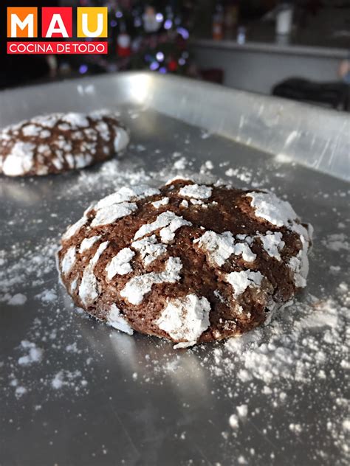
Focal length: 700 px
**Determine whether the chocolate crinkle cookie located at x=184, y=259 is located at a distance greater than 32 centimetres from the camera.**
No.

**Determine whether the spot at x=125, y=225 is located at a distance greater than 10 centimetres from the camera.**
Yes.

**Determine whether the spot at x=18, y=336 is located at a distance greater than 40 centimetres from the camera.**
No.

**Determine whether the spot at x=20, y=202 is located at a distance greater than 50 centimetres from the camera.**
No.

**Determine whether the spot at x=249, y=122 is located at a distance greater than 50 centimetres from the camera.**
No.

